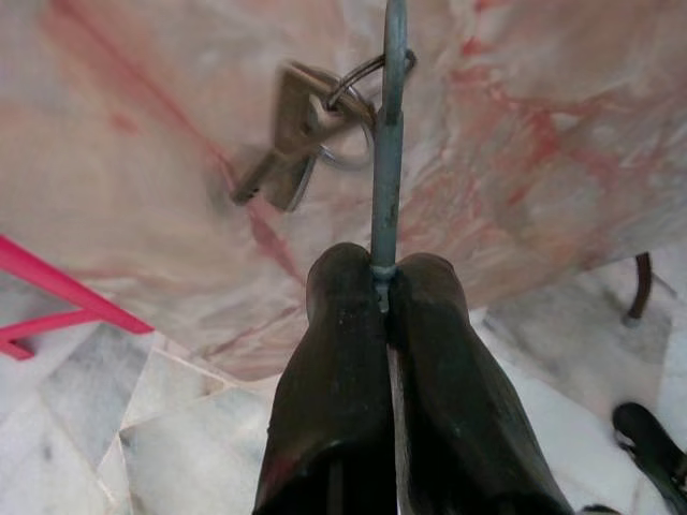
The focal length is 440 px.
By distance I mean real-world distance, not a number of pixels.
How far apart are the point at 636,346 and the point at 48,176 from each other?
920mm

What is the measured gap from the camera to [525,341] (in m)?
0.837

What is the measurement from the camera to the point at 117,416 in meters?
0.897

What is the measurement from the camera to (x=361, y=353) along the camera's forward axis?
6.4cm

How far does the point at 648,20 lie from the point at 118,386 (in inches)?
40.22

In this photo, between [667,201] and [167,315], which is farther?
[667,201]

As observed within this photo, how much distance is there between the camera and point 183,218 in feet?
0.901

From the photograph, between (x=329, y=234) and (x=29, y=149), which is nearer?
(x=29, y=149)

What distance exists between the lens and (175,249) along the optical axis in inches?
11.82

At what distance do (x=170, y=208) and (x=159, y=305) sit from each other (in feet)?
0.417

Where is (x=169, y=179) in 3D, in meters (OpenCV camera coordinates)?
(-0.099, -0.042, 0.244)

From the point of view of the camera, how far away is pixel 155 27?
0.576 ft

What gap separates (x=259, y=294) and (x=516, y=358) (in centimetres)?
60.9

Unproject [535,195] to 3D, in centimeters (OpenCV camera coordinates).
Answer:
(16.8, -5.3, 39.2)

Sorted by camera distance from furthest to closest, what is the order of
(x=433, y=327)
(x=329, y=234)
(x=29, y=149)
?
(x=329, y=234) → (x=29, y=149) → (x=433, y=327)

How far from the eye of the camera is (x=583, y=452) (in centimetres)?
74.6

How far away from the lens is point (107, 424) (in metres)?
0.894
